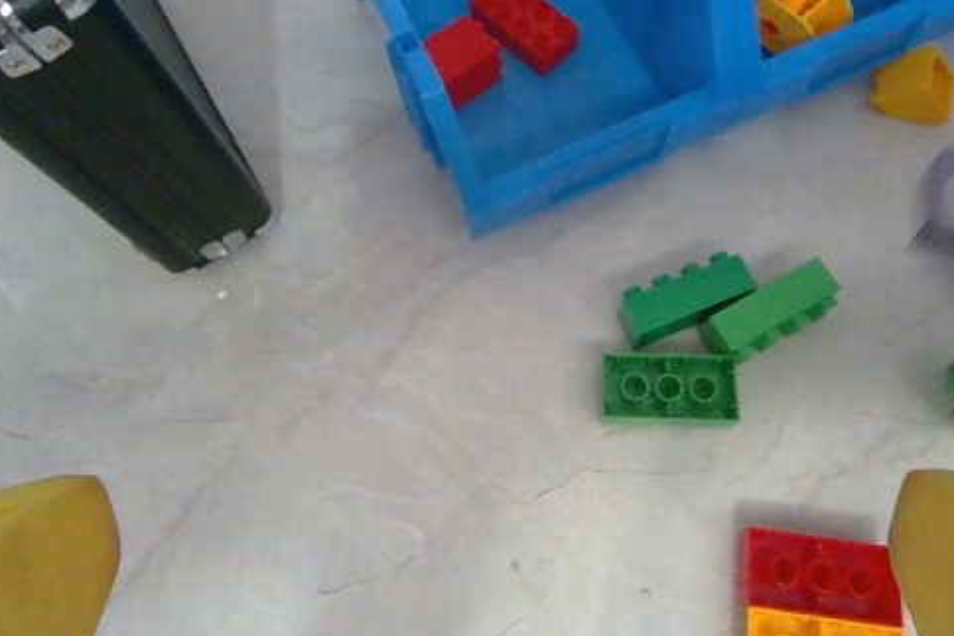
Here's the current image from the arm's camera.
### Estimate how far the black case at (22, 4) sits to the left or right of the gripper tips. A rough figure will do.
Left 15 cm.

### Estimate how far the green lego at (657, 310) sits to the left or right of the gripper tips. A rough figure will do.
Right 8 cm.

### Teleop check: in the wrist view, should I jog up or down to line up with the black case at (22, 4), and how far? A rough figure will do.
Up 3 cm.

### Which way must you shift to be aligned with the red lego at (517, 18): left or right?
Right.

### How much approach distance remains between the fingertips and the red lego at (517, 18)? A rough figure will do.
About 40 cm.

